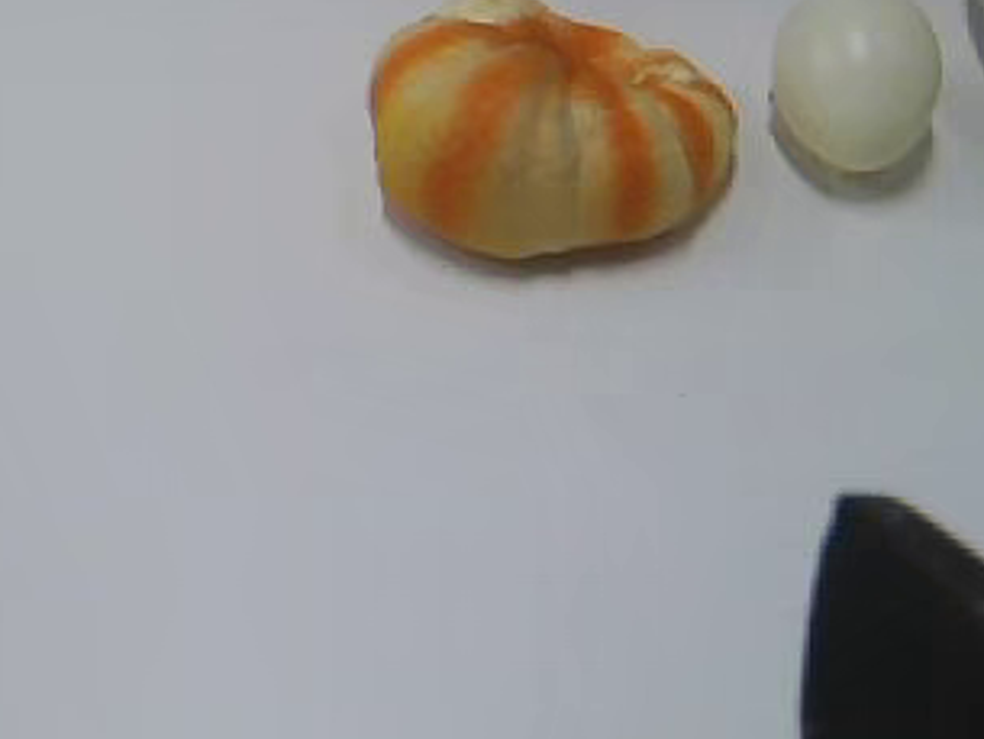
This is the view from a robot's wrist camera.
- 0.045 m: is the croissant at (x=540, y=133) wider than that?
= Yes
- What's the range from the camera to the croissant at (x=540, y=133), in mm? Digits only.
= 406
